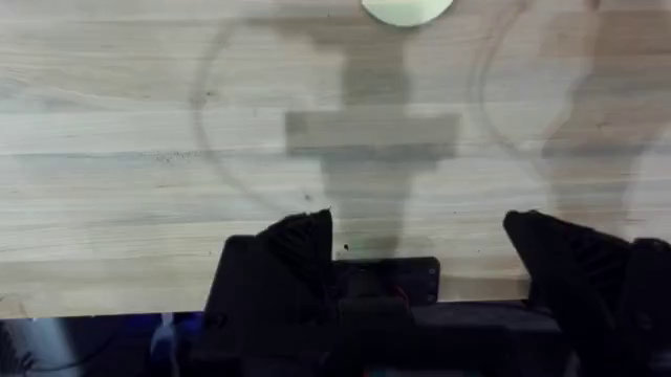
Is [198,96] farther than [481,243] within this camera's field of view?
No

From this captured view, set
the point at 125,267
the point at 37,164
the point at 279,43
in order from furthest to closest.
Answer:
the point at 125,267 > the point at 37,164 > the point at 279,43

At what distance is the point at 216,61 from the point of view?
40.7cm

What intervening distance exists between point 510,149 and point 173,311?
47.8 cm

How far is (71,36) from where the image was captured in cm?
39.6

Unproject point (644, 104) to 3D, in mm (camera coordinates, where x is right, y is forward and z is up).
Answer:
(354, 434, 100)

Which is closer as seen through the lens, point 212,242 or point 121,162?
point 121,162

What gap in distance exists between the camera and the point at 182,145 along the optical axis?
1.432ft

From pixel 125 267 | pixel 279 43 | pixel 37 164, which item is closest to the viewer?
pixel 279 43

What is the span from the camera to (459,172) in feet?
1.496

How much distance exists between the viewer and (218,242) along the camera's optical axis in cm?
48.1

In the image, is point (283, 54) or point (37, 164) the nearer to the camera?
point (283, 54)

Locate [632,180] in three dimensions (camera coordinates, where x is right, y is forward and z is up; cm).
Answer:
(36.6, 46.5, 1.4)

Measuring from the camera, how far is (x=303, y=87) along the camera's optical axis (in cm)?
41.9

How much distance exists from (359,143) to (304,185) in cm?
8.2

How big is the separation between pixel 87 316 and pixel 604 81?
2.377 feet

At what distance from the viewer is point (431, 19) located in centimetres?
39.5

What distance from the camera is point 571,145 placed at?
44.8 cm

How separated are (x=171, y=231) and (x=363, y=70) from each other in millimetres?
301

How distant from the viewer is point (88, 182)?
44.9 centimetres

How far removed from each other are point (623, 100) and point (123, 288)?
0.650 metres

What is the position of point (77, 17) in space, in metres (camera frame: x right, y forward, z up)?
(-0.261, 0.390, 0.179)

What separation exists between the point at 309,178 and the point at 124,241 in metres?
0.247
